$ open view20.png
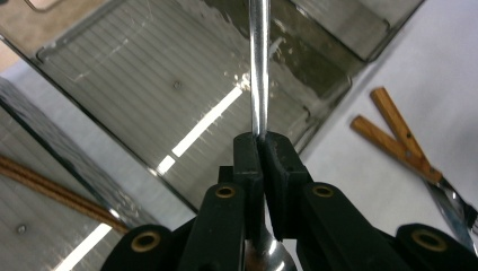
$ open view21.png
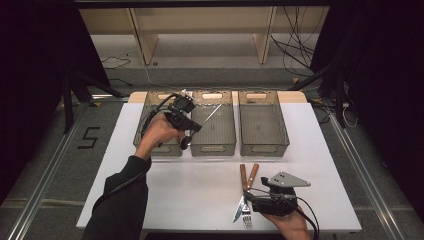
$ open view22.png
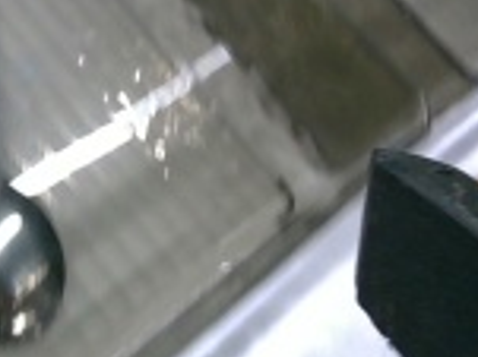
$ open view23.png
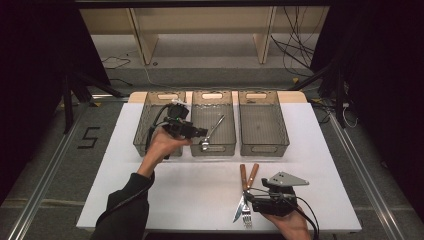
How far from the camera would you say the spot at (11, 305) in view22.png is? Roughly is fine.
Approx. 21 cm
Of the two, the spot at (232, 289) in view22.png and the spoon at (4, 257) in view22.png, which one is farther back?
The spot at (232, 289) in view22.png
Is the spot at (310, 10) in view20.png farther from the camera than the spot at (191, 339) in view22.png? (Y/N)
Y
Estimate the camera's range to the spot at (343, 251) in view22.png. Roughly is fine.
Approx. 27 cm
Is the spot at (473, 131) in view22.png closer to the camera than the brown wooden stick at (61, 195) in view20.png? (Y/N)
N
